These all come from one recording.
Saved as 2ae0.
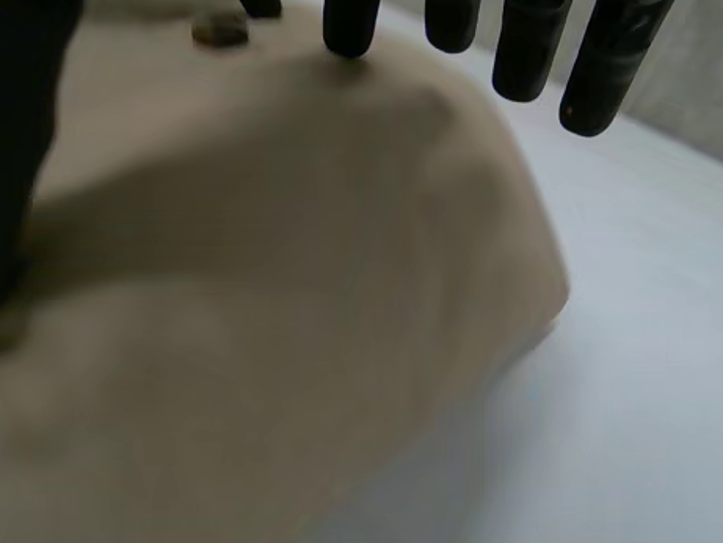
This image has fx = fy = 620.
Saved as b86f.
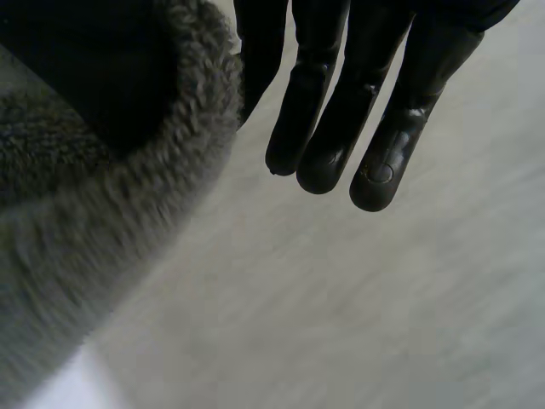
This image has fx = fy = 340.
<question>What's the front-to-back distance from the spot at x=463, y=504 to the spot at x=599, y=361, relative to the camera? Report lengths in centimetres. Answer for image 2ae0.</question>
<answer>7.9</answer>
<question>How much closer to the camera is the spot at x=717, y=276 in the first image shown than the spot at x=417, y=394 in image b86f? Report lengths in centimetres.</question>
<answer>20.7</answer>
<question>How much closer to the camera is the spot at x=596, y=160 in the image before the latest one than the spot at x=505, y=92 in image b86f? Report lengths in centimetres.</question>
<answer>12.0</answer>
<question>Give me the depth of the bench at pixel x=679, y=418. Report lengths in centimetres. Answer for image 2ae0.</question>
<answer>24.8</answer>
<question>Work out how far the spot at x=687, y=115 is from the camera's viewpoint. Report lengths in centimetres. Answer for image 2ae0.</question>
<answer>58.2</answer>
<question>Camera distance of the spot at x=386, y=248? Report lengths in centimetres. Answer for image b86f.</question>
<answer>59.3</answer>
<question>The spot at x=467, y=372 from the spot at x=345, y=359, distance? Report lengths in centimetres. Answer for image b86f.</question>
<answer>21.8</answer>
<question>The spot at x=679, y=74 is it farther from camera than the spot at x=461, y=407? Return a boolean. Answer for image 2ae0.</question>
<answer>True</answer>
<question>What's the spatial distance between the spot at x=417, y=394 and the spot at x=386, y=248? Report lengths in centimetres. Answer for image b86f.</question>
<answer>26.0</answer>
